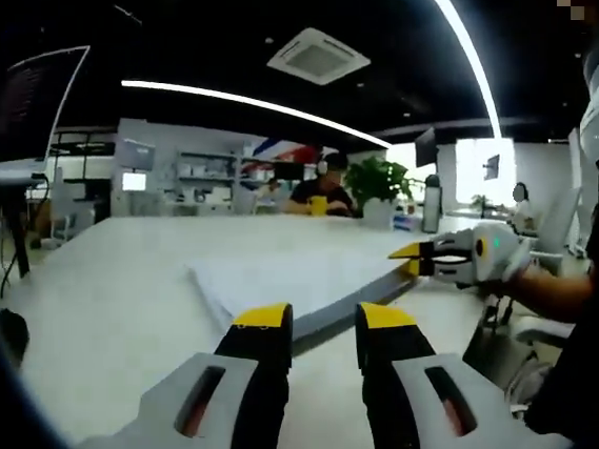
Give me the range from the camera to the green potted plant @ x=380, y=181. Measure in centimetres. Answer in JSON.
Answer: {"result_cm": 86.8}
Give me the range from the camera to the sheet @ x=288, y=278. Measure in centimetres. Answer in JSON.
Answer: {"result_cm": 28.7}
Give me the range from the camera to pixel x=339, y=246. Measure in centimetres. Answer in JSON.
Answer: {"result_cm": 54.9}
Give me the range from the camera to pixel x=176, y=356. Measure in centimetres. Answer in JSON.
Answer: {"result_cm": 13.2}
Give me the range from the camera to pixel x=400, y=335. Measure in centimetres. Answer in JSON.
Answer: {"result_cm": 7.1}
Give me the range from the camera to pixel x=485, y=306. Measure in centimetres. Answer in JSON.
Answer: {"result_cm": 18.7}
